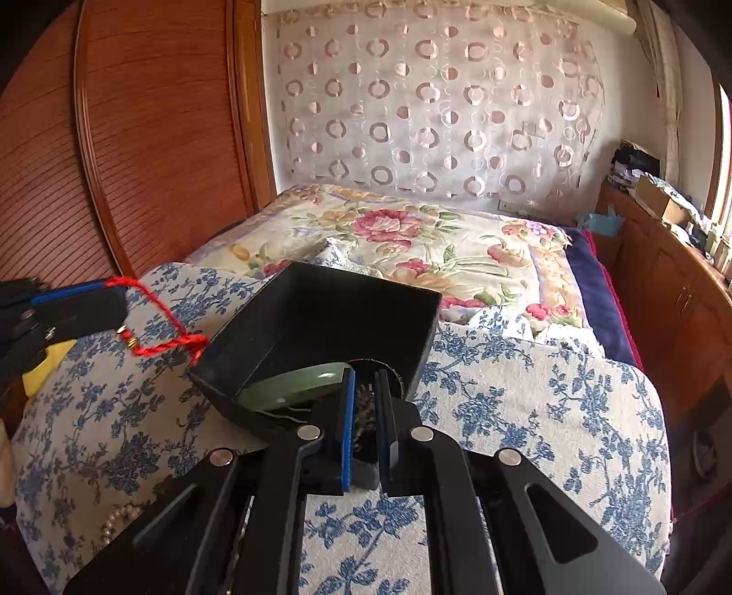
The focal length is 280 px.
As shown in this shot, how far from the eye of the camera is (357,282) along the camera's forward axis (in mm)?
210

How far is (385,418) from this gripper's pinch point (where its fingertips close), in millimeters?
43

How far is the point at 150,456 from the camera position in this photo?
0.149 meters

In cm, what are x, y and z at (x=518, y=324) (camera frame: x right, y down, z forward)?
(31.8, 3.2, 52.3)

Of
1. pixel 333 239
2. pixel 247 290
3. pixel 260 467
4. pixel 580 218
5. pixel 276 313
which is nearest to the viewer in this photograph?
pixel 260 467

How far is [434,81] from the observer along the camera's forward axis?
1.310 meters

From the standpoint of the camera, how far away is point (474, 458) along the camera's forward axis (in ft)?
0.232

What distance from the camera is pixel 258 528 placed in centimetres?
4.3

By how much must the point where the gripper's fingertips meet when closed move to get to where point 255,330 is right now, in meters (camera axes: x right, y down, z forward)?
(-0.083, -0.020, 0.071)

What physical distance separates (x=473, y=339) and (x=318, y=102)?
6.810 feet

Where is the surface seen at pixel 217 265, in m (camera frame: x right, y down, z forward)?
(-0.439, -0.130, 0.755)

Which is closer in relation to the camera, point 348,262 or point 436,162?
point 348,262

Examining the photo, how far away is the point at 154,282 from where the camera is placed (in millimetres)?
328

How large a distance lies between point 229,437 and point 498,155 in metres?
1.977

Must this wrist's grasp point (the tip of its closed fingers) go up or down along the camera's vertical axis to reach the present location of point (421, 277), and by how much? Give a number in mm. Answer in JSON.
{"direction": "up", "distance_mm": 125}

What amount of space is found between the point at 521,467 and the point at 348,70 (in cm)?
212.3

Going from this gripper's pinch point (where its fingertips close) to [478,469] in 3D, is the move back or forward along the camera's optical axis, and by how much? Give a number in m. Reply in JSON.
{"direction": "back", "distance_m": 0.062}

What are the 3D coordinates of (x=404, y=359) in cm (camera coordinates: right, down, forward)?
(3.0, 3.8, 20.8)

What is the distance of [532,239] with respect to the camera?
38.00 inches

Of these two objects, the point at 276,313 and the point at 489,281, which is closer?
the point at 276,313

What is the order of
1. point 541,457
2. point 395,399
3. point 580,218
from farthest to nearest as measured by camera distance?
point 580,218
point 541,457
point 395,399

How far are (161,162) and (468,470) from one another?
110.3 centimetres

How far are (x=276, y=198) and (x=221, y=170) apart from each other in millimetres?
327

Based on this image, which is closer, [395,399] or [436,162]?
[395,399]

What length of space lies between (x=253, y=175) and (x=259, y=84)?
111.7 cm

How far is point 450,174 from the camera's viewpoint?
67.06 inches

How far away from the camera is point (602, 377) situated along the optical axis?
0.602 feet
